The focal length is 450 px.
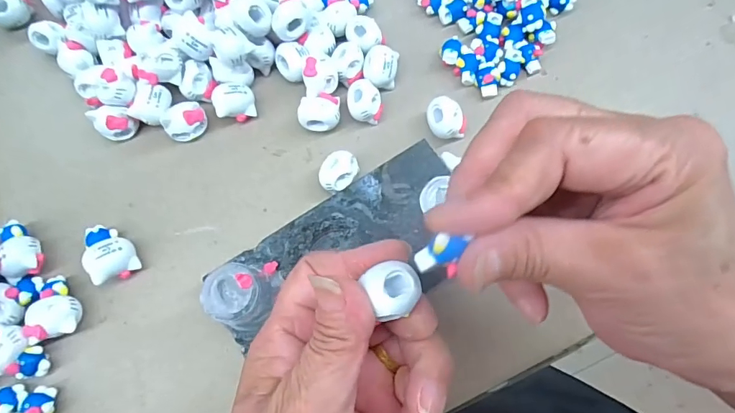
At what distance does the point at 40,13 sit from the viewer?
0.332m

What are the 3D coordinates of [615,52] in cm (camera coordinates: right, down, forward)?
(16.8, -10.4, 30.4)

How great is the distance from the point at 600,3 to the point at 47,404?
0.416m

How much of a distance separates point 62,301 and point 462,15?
0.299m

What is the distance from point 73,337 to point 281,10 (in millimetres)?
225

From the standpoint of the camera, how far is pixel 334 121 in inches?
10.97

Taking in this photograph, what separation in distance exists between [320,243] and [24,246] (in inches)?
6.44

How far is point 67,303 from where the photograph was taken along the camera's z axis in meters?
0.243

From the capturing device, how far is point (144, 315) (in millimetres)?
255

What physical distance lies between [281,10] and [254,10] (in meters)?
0.017

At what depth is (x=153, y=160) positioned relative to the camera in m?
0.288

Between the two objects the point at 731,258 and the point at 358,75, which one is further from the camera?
the point at 358,75

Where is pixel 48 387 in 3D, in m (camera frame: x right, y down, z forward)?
(-0.167, 0.095, 0.236)

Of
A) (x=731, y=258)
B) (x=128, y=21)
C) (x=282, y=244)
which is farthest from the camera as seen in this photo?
(x=128, y=21)

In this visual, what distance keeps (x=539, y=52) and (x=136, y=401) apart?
1.030 feet

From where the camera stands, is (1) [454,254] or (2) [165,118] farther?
(2) [165,118]

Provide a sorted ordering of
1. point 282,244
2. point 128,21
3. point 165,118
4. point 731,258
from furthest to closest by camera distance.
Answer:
point 128,21 > point 165,118 > point 282,244 > point 731,258

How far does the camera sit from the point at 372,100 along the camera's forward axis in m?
0.278

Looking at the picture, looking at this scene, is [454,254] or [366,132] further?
[366,132]

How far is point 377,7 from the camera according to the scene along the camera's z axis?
32.2 centimetres

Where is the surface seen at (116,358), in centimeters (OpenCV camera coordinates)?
(-13.5, 8.2, 24.2)

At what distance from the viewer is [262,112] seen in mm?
294

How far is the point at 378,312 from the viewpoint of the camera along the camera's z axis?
160mm
